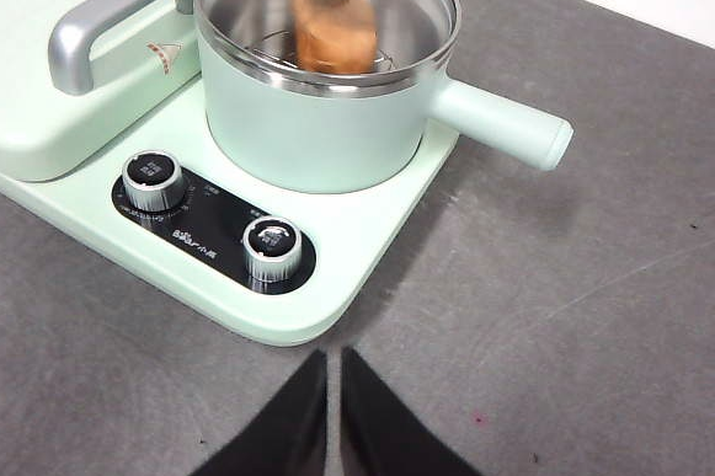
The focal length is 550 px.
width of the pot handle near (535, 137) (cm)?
3 cm wide.
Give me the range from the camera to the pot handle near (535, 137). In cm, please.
It's roughly 32 cm from the lens.
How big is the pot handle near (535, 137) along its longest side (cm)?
About 8 cm, I think.
